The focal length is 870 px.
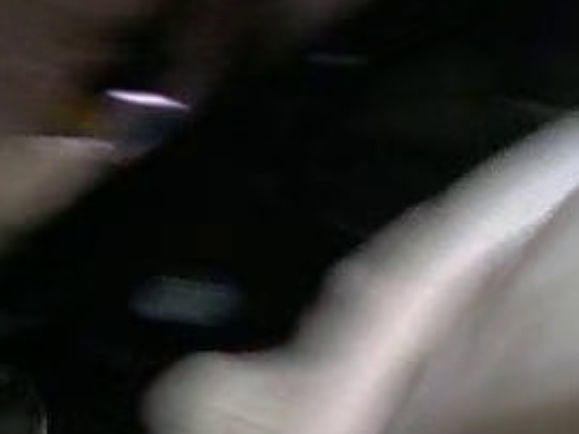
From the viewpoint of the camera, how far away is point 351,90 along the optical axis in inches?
12.07

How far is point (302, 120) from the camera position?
0.324 m

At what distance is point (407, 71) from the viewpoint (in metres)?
0.288

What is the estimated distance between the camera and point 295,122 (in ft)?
1.070

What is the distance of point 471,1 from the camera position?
0.270m
